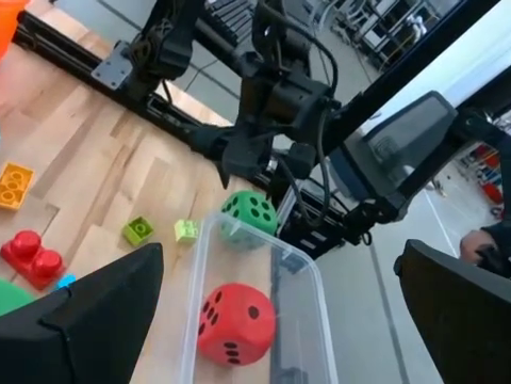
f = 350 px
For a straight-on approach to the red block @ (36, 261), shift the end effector 241 millimeters to the left and 139 millimeters down.
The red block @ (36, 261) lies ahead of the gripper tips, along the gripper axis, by 226 millimeters.
